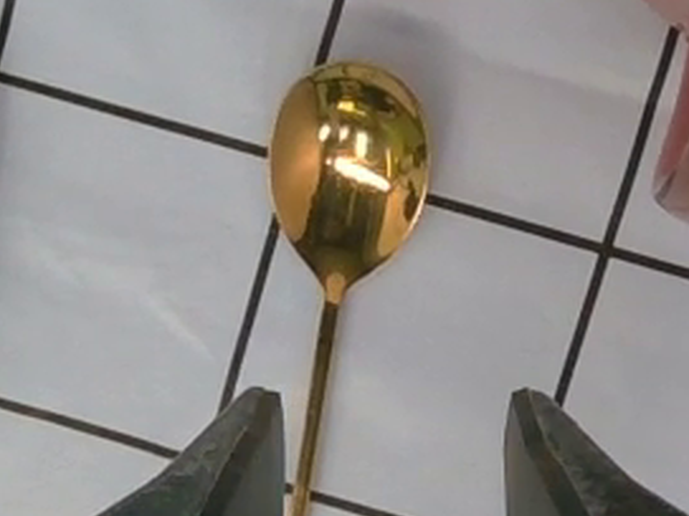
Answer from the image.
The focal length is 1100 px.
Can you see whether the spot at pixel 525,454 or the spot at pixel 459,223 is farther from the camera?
the spot at pixel 459,223
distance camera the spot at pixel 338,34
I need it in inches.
approximately 10.9 inches
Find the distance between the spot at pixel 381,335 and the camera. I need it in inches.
approximately 11.0 inches
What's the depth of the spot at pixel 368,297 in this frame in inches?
approximately 11.0 inches
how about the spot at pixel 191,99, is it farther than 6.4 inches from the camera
yes
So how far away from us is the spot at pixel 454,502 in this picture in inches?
approximately 11.0 inches
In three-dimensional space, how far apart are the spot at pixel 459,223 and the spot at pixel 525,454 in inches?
approximately 6.2 inches
